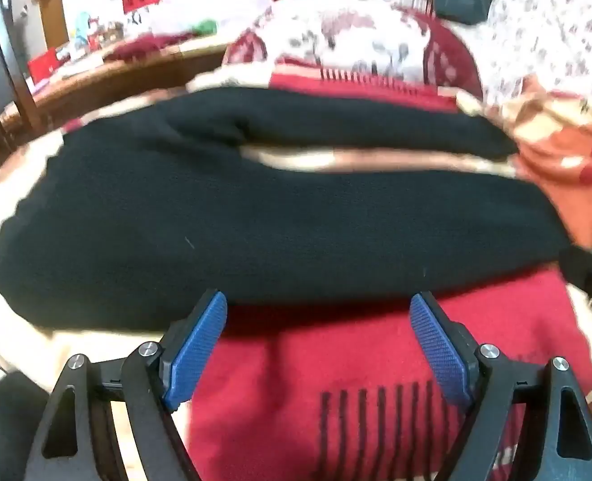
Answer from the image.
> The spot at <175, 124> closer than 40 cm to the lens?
Yep.
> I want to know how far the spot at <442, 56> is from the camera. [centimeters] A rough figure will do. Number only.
38
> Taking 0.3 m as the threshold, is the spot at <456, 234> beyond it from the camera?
Nope.
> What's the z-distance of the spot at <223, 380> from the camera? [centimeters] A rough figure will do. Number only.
12
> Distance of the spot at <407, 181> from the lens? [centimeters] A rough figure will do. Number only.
19
